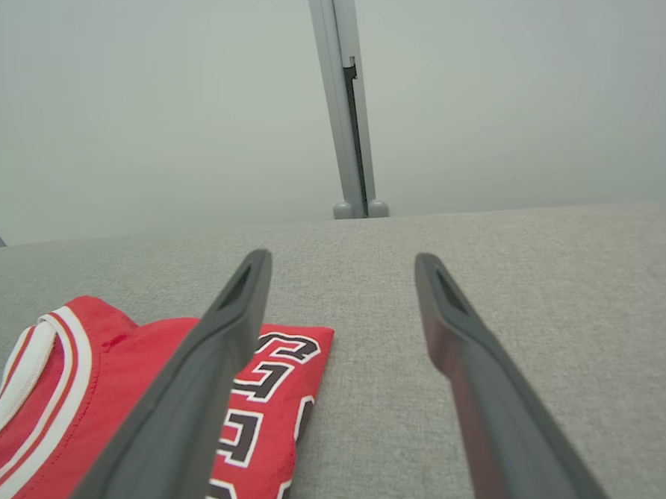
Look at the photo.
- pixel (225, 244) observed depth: 0.43 metres.
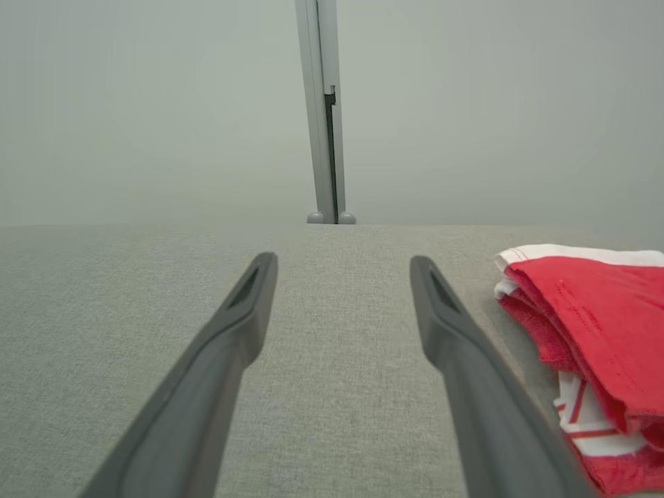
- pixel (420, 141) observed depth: 0.65 metres.
